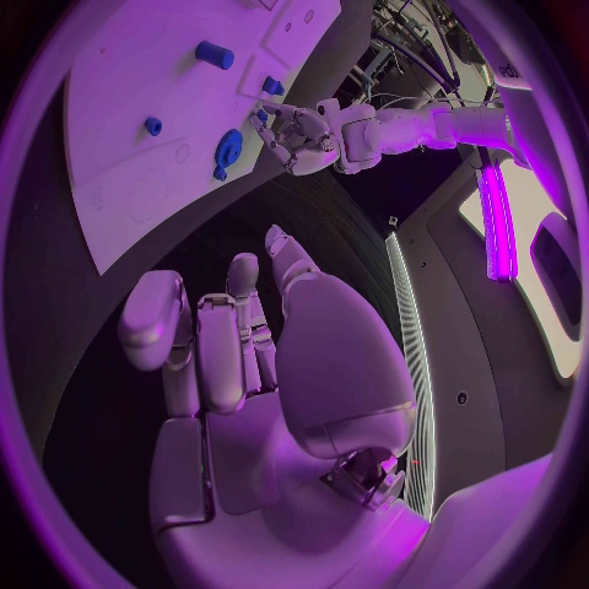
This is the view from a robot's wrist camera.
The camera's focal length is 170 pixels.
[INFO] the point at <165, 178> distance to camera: 0.138 m
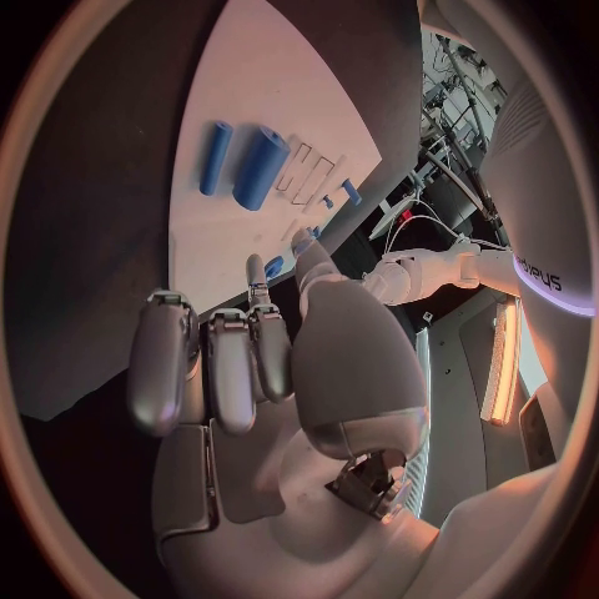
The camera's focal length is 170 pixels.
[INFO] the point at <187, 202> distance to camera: 0.126 m
